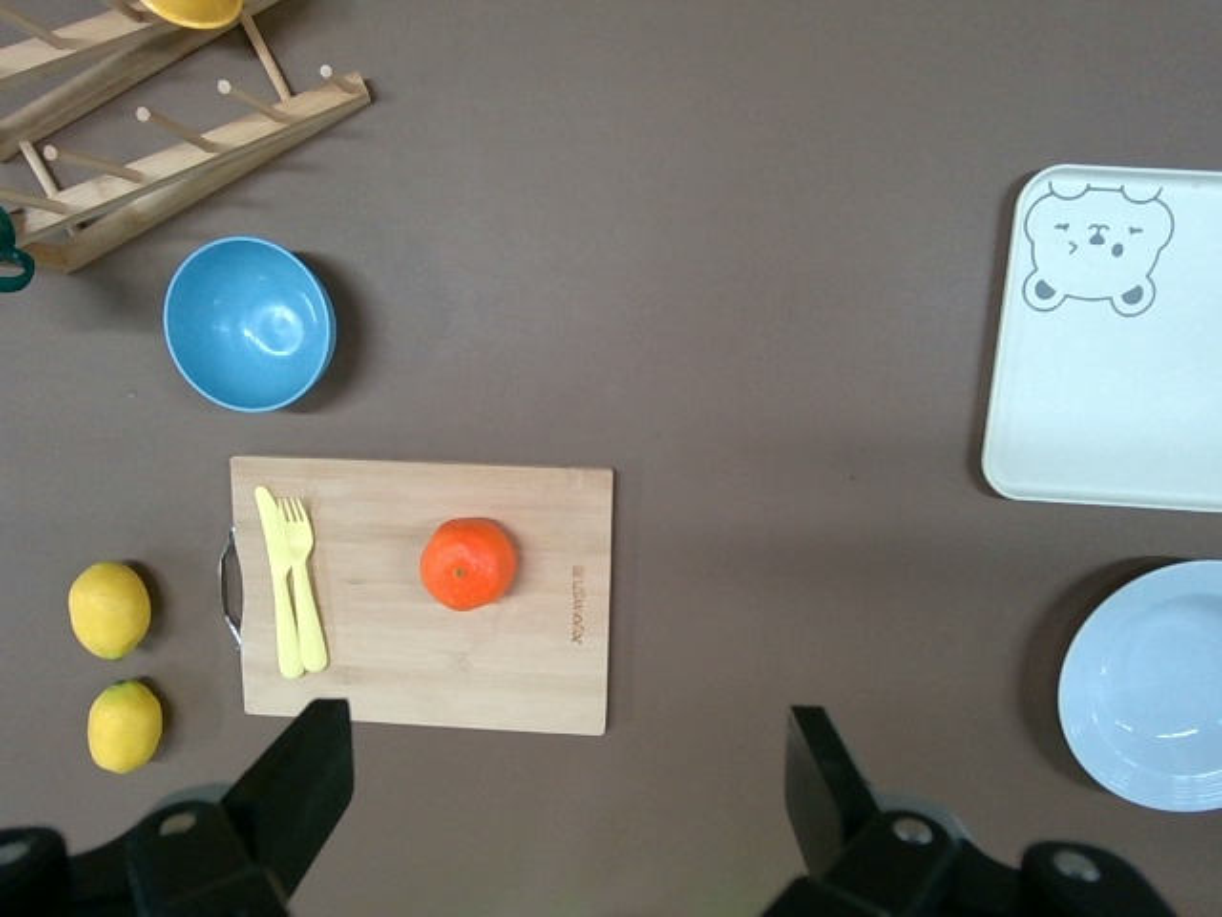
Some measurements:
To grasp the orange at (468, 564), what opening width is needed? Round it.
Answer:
8 centimeters.
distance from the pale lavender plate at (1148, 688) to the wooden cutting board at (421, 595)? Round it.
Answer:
63 centimeters.
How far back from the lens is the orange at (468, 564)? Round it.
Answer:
57 centimeters.
